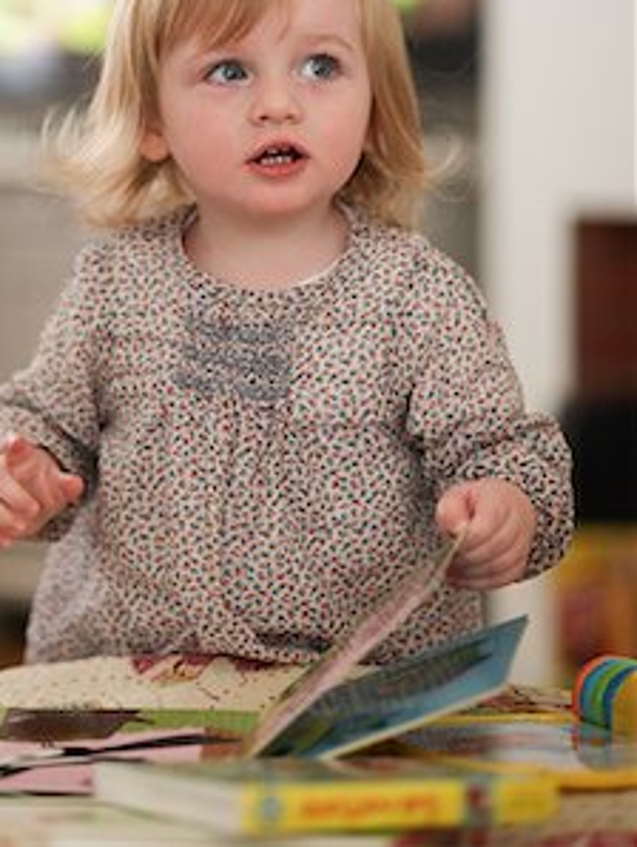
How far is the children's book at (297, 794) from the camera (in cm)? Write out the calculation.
Edge pixels: (96, 800), (556, 800)
Real size ~ 18.2 cm
Size in the image = 556 - 96 = 460 px
Focal length ~ 3260 px
Distance = focal length * real size / size in the image = 3260 * 18.2 / 460 = 129.0 cm
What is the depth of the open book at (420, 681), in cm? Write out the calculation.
Edge pixels: (246, 742), (456, 556)
Real size ~ 11.8 cm
Size in the image = sqrt((456 - 246)**2 + (742 - 556)**2) = 281 px
Distance = focal length * real size / size in the image = 3260 * 11.8 / 281 = 136.9 cm
